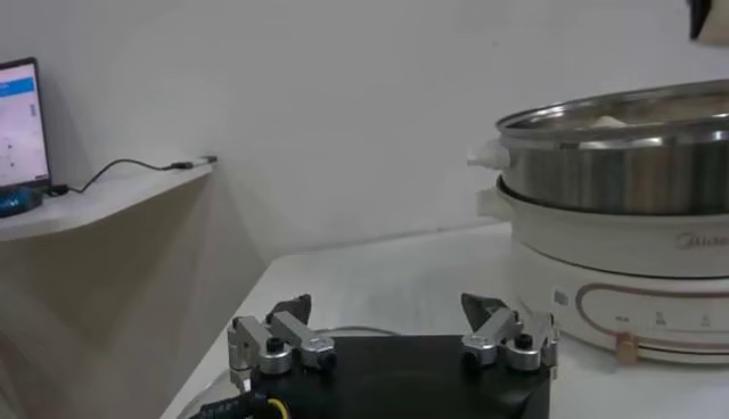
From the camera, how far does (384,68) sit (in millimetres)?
659

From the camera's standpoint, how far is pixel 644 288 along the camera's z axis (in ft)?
1.016

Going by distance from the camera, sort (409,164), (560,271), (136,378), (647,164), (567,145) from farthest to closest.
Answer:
(136,378), (409,164), (560,271), (567,145), (647,164)

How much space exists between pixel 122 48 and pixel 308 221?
0.469 m

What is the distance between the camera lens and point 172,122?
718mm

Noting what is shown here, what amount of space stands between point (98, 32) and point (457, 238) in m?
0.760

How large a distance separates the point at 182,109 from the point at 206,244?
274 mm

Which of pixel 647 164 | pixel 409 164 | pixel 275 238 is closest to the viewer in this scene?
pixel 647 164

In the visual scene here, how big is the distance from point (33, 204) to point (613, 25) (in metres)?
0.926

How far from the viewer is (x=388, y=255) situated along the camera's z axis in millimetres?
662

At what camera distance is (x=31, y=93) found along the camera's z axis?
0.692m

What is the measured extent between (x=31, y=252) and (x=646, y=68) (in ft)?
4.190

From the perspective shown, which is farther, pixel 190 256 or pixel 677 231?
pixel 190 256

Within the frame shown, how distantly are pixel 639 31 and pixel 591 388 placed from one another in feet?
1.935

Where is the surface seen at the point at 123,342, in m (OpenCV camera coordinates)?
(-0.581, 0.306, 0.879)

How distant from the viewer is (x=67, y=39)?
690 millimetres

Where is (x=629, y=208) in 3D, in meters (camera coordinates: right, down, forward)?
(0.210, -0.003, 0.298)

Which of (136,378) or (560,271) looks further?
(136,378)

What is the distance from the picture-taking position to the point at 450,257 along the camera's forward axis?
2.027ft

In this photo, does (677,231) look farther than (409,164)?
No

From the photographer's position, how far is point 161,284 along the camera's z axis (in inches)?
32.43

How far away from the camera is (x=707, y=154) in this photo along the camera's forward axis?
263mm

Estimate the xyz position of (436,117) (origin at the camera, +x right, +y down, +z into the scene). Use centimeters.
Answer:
(12.4, -17.2, 67.7)
